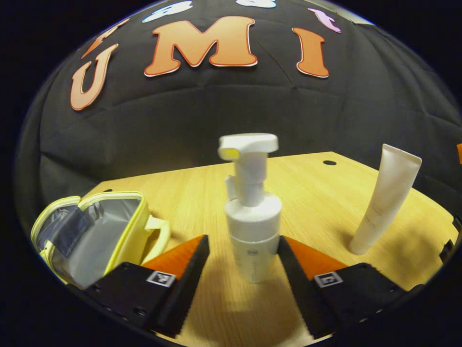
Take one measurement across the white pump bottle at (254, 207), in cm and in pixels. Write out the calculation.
True size ≈ 4.0 cm
Endpoints: (225, 209), (281, 206)
Apparent size = √((281 − 225)² + (209 − 206)²) = 56 px
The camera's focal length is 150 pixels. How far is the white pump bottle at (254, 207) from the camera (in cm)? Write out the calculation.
Distance = focal length × true size ÷ apparent size = 150 × 4.0 ÷ 56 = 10.7 cm
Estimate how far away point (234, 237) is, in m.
0.112
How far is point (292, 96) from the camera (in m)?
0.486
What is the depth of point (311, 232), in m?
0.224
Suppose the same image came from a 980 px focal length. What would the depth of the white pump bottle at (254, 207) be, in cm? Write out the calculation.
Distance = focal length × true size ÷ apparent size = 980 × 4.0 ÷ 56 = 70.0 cm
